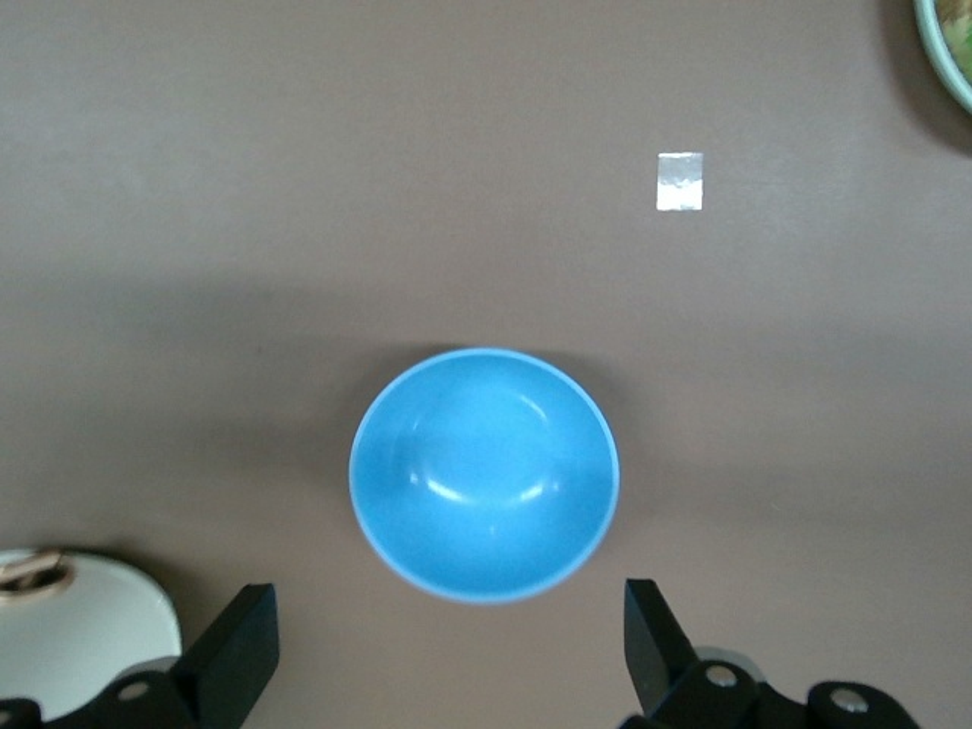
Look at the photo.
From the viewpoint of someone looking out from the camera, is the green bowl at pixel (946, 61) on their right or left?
right
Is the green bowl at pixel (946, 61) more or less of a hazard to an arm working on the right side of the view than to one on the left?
more
